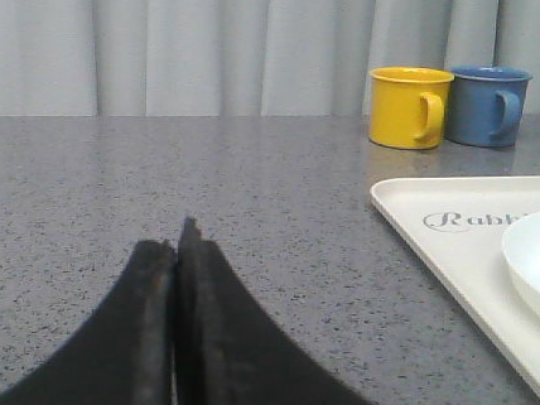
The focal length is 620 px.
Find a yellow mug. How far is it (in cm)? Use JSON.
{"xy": [409, 96], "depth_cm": 56.8}
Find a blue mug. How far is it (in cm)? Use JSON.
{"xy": [487, 93], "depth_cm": 57.6}
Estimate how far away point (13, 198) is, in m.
0.468
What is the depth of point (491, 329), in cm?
28.4
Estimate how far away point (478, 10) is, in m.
0.692
